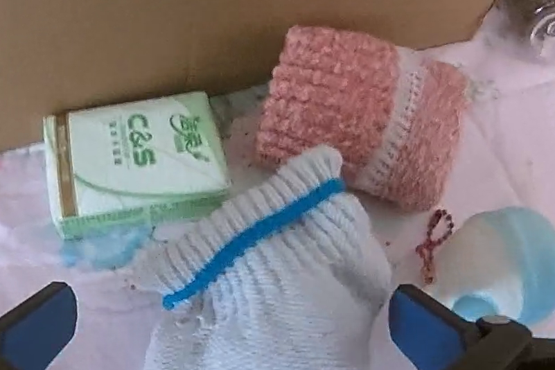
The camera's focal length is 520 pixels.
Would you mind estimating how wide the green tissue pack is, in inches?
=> 2.5 inches.
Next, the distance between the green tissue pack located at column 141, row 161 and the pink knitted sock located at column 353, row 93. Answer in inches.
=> 3.1 inches.
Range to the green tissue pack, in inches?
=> 7.0 inches.
